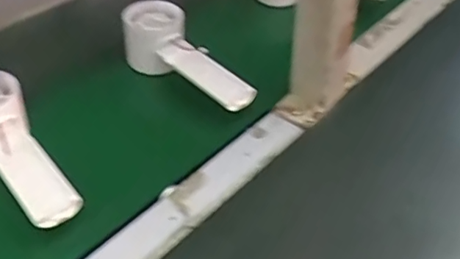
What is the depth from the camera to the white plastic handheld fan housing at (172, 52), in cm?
53.3
